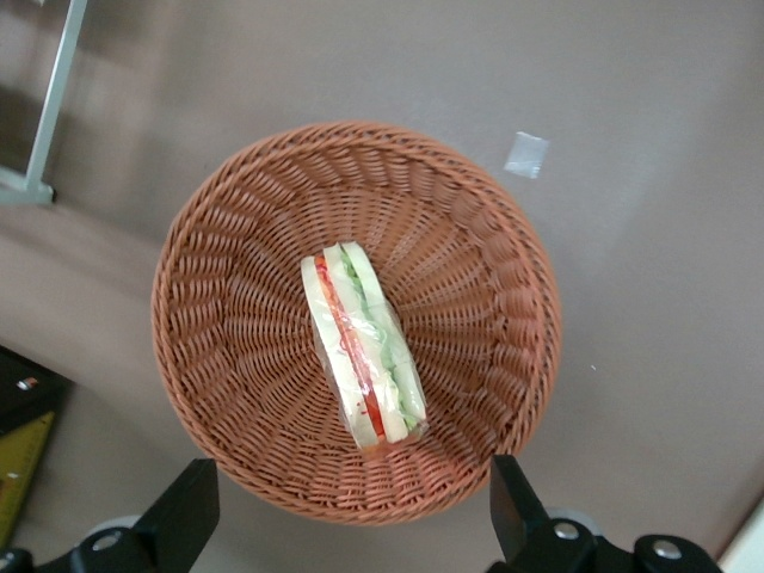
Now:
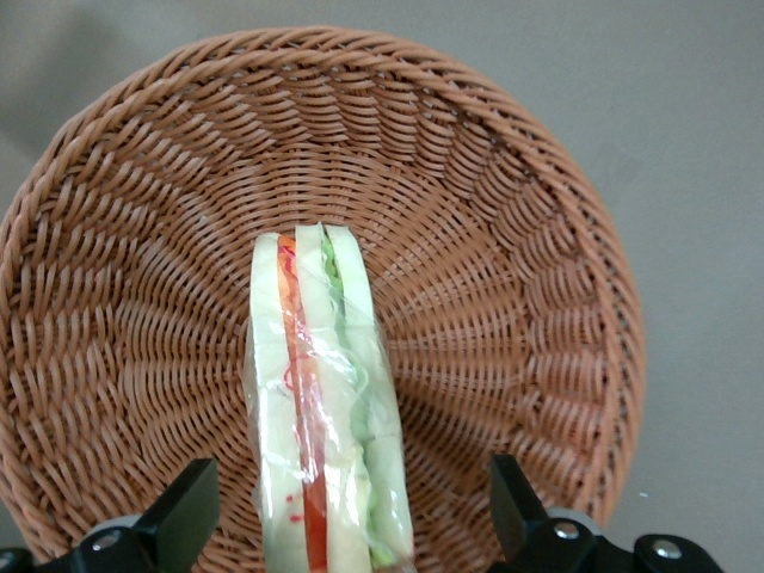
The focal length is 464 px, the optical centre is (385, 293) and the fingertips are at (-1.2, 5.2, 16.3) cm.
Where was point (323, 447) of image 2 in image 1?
[370, 376]
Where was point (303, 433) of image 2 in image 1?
[357, 371]
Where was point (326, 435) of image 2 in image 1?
[370, 369]
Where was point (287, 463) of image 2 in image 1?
[352, 388]
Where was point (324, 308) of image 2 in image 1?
[352, 299]
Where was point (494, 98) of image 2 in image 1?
[427, 145]
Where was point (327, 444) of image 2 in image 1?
[371, 374]
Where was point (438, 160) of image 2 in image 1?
[403, 182]
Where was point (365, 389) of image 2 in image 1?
[386, 341]
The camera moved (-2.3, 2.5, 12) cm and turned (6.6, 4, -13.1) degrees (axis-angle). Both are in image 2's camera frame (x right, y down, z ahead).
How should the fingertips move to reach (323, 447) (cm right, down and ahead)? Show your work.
Match in image 1: (370, 376)
Lens distortion: small, but the parallax is too slight for a reliable depth
Estimated depth ≈ 14.7 cm
Right of the camera = (x - centre x) * depth / focal length = (323 - 385) * 14.7 / 464 = -2.0 cm
Down from the camera = (y - centre y) * depth / focal length = (447 - 293) * 14.7 / 464 = 4.9 cm
Offset = (right, down, depth) - fingertips = (-2.0, 4.9, 14.7) - (-1.2, 5.2, 16.3) = (-0.8, -0.3, -1.6) cm
Between the fingers? yes
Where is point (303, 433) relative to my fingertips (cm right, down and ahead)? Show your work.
Match in image 1: (357, 371)
Lens distortion: small, but the parallax is too slight for a reliable depth
Estimated depth ≈ 14.8 cm
Right of the camera = (x - centre x) * depth / focal length = (303 - 385) * 14.8 / 464 = -2.6 cm
Down from the camera = (y - centre y) * depth / focal length = (433 - 293) * 14.8 / 464 = 4.5 cm
Offset = (right, down, depth) - fingertips = (-2.6, 4.5, 14.8) - (-1.2, 5.2, 16.3) = (-1.4, -0.7, -1.5) cm
Between the fingers? maybe
